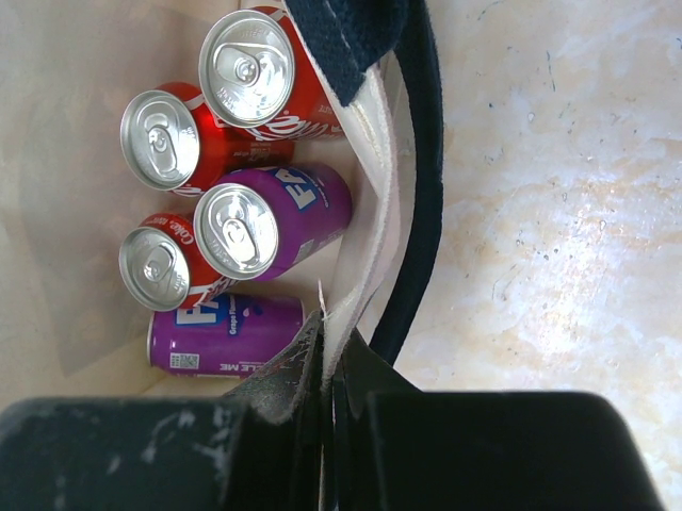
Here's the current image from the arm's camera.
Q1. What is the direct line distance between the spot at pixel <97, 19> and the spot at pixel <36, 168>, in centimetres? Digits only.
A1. 8.8

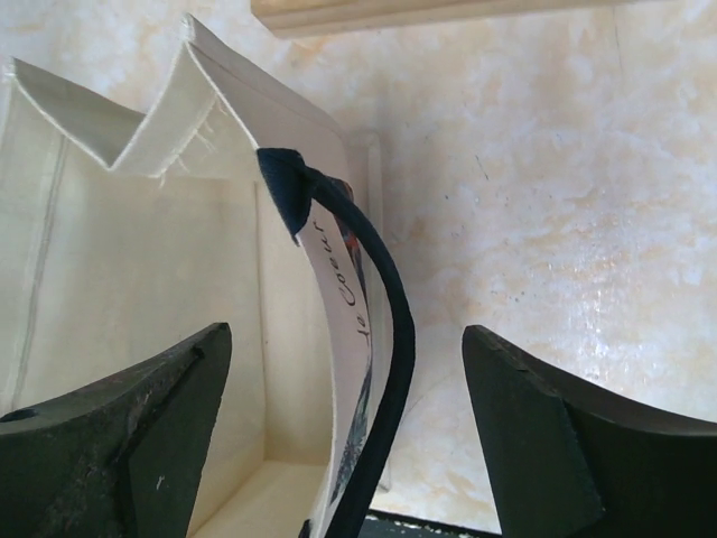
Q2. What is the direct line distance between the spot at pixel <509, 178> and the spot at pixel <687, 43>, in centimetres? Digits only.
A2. 16.2

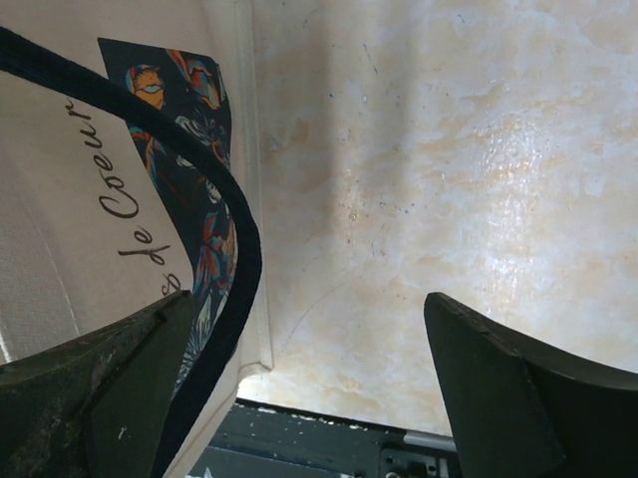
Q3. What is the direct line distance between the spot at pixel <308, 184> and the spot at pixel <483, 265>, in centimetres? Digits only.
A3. 15.6

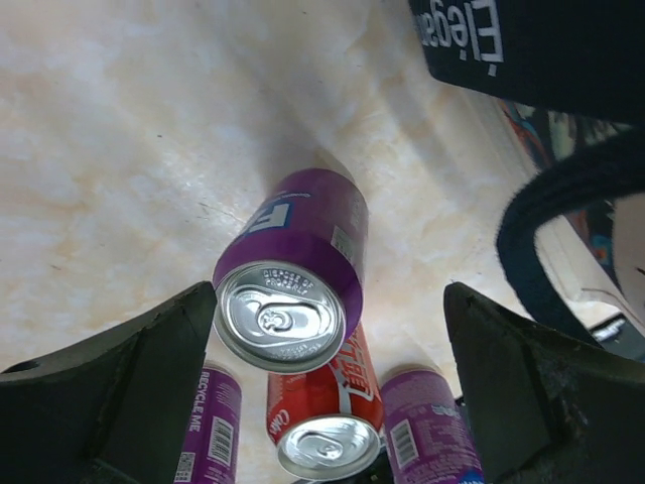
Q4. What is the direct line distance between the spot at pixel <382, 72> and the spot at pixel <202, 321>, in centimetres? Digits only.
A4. 16.7

